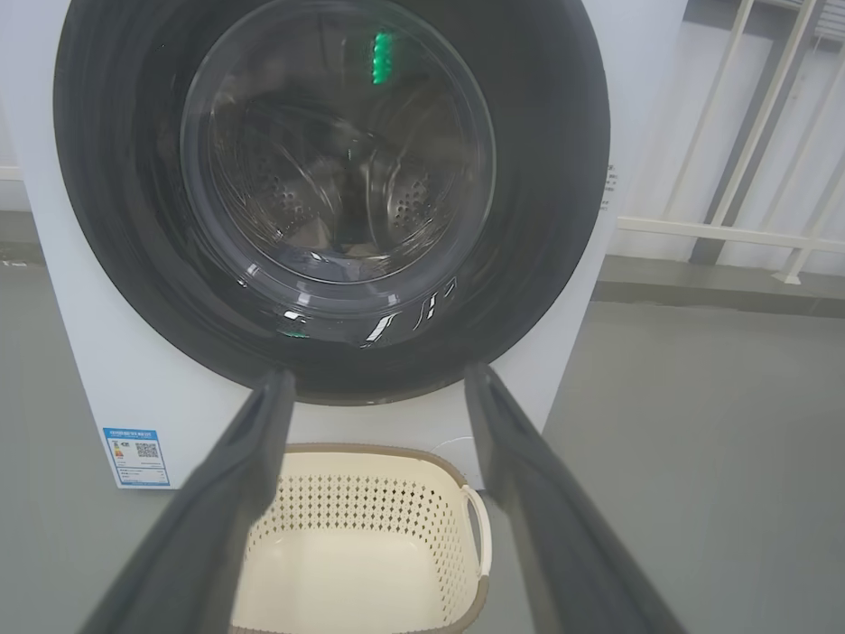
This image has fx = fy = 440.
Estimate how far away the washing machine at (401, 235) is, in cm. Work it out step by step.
True size ~ 59.7 cm
Edge pixels: (40, 235), (610, 235)
Size in pixels = 610 - 40 = 570 px
Distance from the camera = focal length * true size / size in pixels = 440 * 59.7 / 570 = 46.1 cm
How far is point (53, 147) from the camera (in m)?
0.392
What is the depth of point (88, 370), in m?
0.512
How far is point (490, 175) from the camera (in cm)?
42.7
